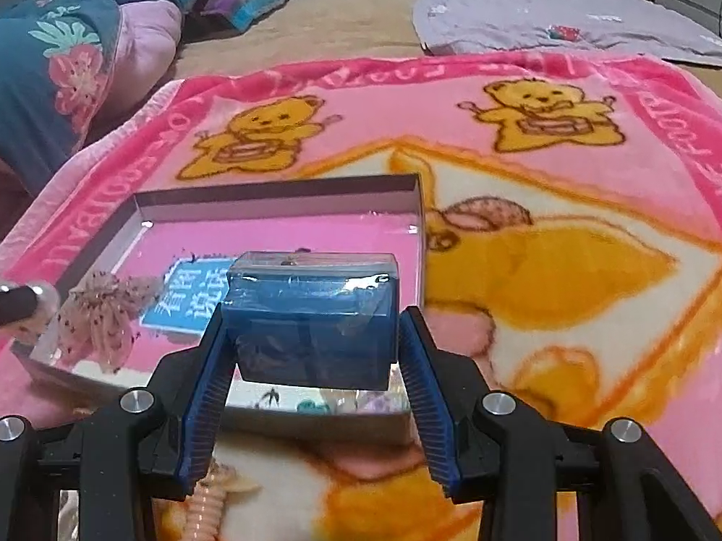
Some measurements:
Question: Teleop here, how wide is the small blue box @ (307, 318) so I can set the jaws?
A) 3.1 inches
B) 5.7 inches
C) 10.7 inches
D) 1.6 inches
Answer: D

Question: Estimate the distance from the camera to the small blue box @ (307, 318).
A) 3.9 inches
B) 5.8 inches
Answer: A

